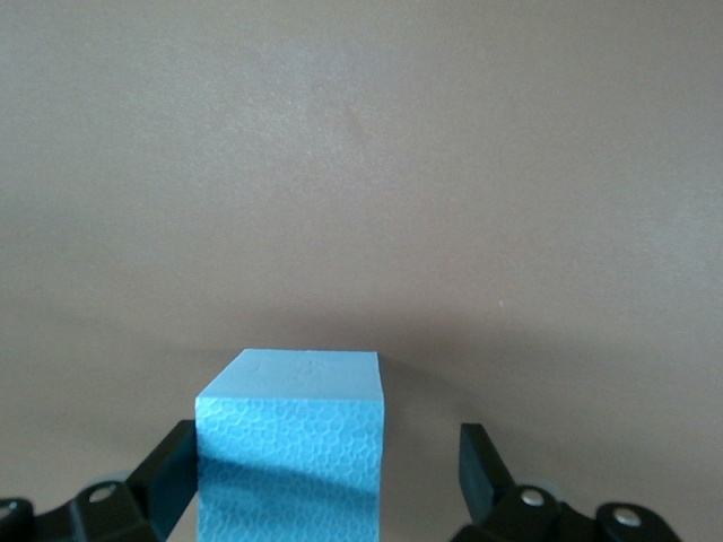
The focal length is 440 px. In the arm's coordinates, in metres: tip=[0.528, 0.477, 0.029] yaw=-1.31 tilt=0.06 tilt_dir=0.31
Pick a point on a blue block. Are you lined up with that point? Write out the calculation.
Blue block: pixel (290, 440)
Spot straight below the gripper: (335, 431)
Offset right in the picture ≈ -0.012 m
Offset up in the picture ≈ 0.009 m (measured in the arm's xy plane; from this camera angle, the point appears below the landing spot)
Picture right, in the arm's axes = (cos(yaw), sin(yaw)) = (cos(-1.31), sin(-1.31)) = (0.258, -0.966)
Picture up, in the arm's axes = (-sin(yaw), cos(yaw)) = (0.966, 0.258)
Move = offset right * picture right + offset up * picture up = -0.012 * (0.258, -0.966) + 0.009 * (0.966, 0.258) = (0.006, 0.014) m
Target = tip + move = (0.528, 0.477) + (0.006, 0.014) = (0.534, 0.491) m
Distance to move = sqrt(0.006^2 + 0.014^2) = 0.015 m
Lined up (within 0.02 m)? 0.015 < 0.02, so yes
